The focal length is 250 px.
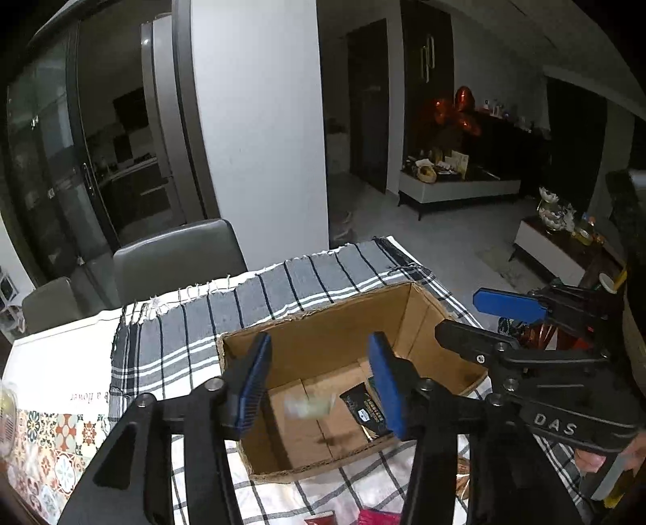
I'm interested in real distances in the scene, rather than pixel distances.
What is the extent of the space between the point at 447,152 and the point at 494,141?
79.4 cm

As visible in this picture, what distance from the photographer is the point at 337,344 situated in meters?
0.31

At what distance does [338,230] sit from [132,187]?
2695mm

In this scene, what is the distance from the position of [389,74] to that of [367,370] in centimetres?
266.8

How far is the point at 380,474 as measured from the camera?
23.0 cm

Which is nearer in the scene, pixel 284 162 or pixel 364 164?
pixel 284 162

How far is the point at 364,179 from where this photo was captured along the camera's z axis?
3.02m

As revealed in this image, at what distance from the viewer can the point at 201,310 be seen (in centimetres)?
46.7

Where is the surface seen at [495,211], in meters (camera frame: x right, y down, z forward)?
(2.114, -0.768, 2.377)

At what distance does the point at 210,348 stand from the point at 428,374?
0.35 meters

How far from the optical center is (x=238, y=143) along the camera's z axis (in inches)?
39.75

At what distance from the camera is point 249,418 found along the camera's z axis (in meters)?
0.07

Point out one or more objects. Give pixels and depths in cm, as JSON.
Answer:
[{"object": "open cardboard box", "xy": [423, 315], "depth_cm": 27.8}, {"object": "checked cloth", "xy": [282, 282], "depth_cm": 52.6}, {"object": "pale green wrapped snack", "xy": [308, 406], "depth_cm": 30.5}, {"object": "dark packet", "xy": [365, 410], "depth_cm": 29.1}]

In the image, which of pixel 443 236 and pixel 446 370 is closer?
pixel 446 370

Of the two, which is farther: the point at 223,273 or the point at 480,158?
the point at 480,158

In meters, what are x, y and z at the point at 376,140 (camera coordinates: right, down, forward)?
(0.646, -1.525, 2.483)

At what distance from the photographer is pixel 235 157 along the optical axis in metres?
1.05

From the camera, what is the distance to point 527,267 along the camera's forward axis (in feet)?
5.19
